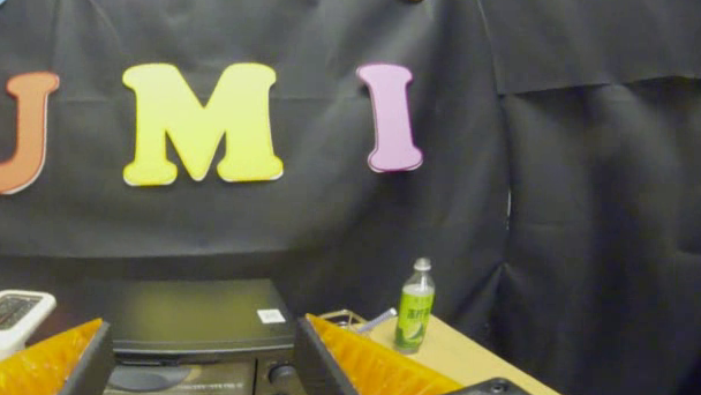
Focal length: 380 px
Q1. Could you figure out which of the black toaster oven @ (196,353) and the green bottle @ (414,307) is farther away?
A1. green bottle

